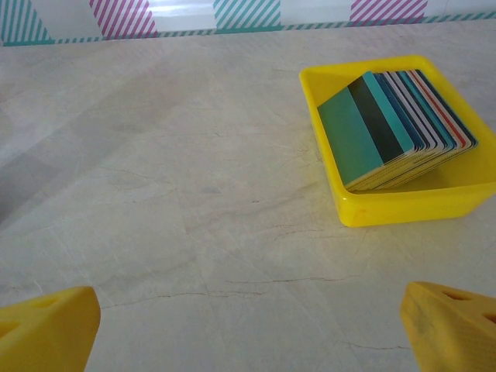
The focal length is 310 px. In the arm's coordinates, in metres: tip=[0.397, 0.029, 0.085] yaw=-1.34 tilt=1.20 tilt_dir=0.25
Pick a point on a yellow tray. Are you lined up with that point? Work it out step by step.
Yellow tray: at (403, 204)
Where the gripper would land if lowered straight down: (258, 360)
Offset right in the picture: about 0.083 m
Offset up in the picture: about 0.068 m
Picture right, in the arm's axes = (cos(yaw), sin(yaw)) = (cos(-1.34), sin(-1.34)) = (0.229, -0.973)
Picture up, in the arm's axes = (-sin(yaw), cos(yaw)) = (0.973, 0.229)
Move = offset right * picture right + offset up * picture up = 0.083 * (0.229, -0.973) + 0.068 * (0.973, 0.229) = (0.085, -0.065) m
Target = tip + move = (0.397, 0.029) + (0.085, -0.065) = (0.482, -0.036) m
Length of the move = sqrt(0.085^2 + (-0.065)^2) = 0.107 m
Lined up (within 0.02 m)? 0.107 >= 0.02, so no
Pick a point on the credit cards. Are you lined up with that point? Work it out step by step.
Credit cards: at (391, 128)
Where the gripper would land if lowered straight down: (258, 360)
Offset right in the picture: about 0.088 m
Offset up in the picture: about 0.118 m
Picture right, in the arm's axes = (cos(yaw), sin(yaw)) = (cos(-1.34), sin(-1.34)) = (0.229, -0.973)
Picture up, in the arm's axes = (-sin(yaw), cos(yaw)) = (0.973, 0.229)
Move = offset right * picture right + offset up * picture up = 0.088 * (0.229, -0.973) + 0.118 * (0.973, 0.229) = (0.135, -0.059) m
Target = tip + move = (0.397, 0.029) + (0.135, -0.059) = (0.532, -0.030) m
Length of the move = sqrt(0.135^2 + (-0.059)^2) = 0.147 m
Lined up (within 0.02 m)? 0.147 >= 0.02, so no
